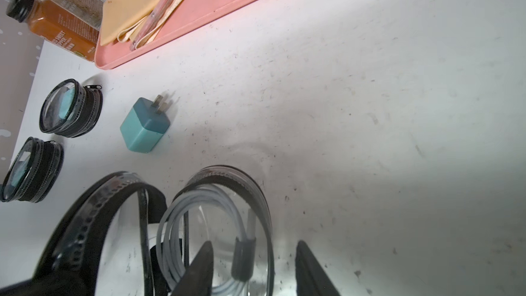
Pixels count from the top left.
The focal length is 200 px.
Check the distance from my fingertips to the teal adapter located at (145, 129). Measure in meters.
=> That's about 0.175 m.
